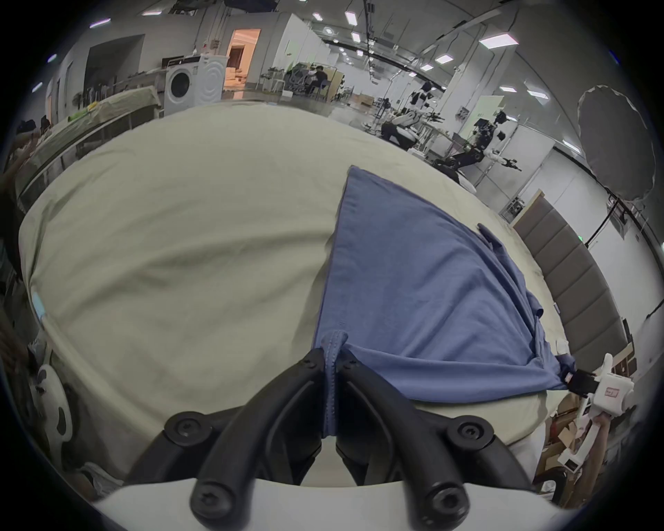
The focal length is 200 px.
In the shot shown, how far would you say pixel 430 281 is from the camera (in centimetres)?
23.4

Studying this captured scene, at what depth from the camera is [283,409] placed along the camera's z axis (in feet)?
0.208

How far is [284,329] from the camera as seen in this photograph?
0.152 m

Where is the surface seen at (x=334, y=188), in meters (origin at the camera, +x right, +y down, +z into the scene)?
(0.004, -0.133, 0.318)

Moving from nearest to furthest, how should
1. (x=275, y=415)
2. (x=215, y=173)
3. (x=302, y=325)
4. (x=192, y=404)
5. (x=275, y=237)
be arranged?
(x=275, y=415), (x=192, y=404), (x=302, y=325), (x=275, y=237), (x=215, y=173)

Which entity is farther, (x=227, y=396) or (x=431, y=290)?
(x=431, y=290)

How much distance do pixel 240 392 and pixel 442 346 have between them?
20.0 centimetres

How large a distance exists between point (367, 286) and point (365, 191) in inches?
8.25

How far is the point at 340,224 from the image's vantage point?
256 millimetres

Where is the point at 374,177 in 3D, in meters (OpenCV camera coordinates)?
(0.094, -0.199, 0.402)

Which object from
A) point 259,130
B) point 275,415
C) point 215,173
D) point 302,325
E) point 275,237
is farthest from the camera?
point 259,130

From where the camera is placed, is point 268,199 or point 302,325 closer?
point 302,325

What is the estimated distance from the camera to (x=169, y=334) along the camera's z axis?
0.112 metres

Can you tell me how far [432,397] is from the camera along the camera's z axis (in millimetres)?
138

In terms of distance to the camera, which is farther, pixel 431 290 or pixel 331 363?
pixel 431 290

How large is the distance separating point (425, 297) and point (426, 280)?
27 mm

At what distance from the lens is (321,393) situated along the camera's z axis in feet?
0.268

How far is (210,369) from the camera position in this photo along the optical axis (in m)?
0.112

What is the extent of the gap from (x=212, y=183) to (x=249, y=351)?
0.232m

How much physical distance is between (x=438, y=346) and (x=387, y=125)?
4.230 meters

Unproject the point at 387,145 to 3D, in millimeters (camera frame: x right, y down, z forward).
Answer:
(258, -565, 781)

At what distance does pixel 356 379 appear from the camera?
0.075 meters

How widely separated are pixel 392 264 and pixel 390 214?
0.397 ft
